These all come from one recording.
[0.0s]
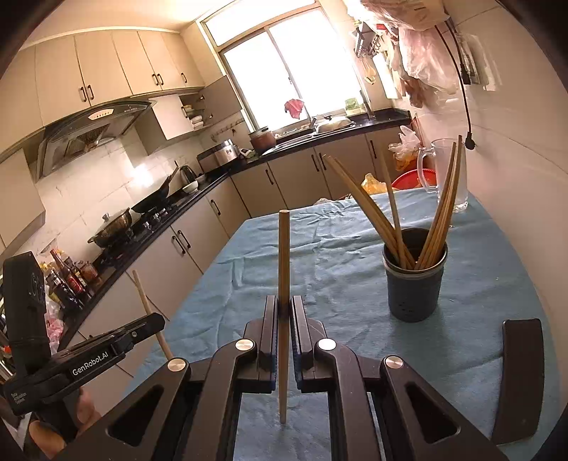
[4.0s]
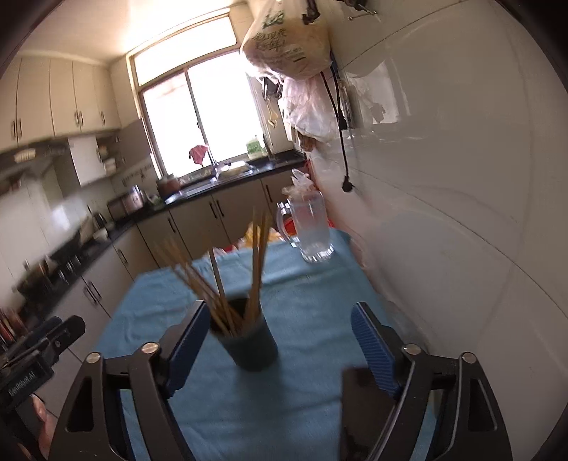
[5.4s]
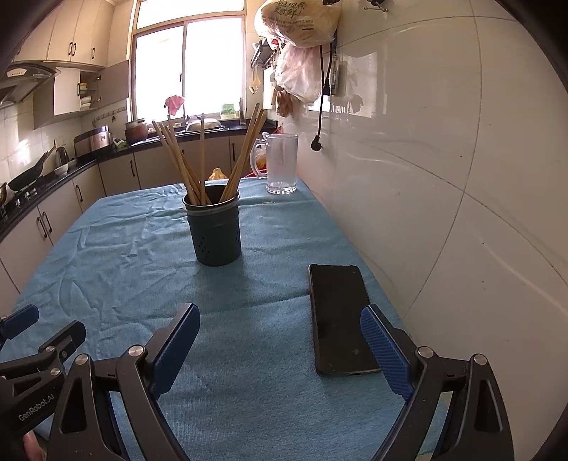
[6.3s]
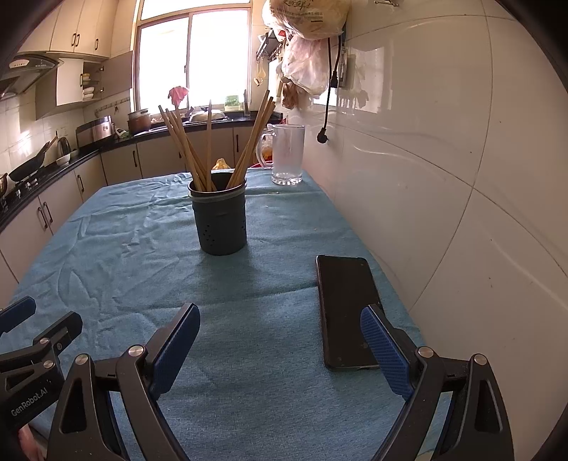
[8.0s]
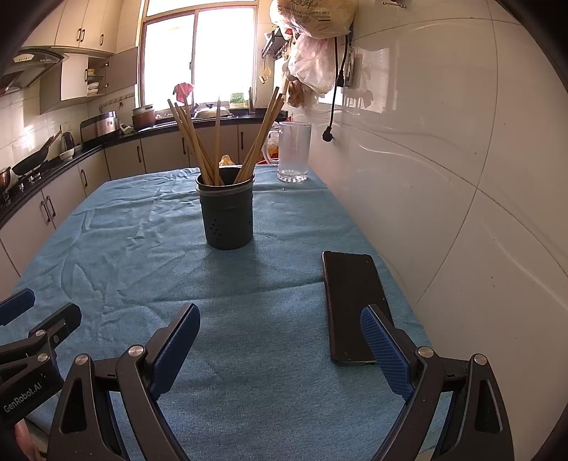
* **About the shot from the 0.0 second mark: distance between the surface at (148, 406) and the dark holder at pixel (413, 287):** 245 mm
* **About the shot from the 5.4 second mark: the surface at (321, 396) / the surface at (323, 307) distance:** 105 mm
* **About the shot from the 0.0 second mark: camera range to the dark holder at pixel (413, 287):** 202 mm
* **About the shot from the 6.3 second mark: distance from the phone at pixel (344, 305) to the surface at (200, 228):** 211 mm
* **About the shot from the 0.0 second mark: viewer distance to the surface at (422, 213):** 407 mm
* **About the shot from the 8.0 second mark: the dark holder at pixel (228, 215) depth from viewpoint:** 278 mm
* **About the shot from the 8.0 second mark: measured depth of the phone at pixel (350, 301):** 232 mm
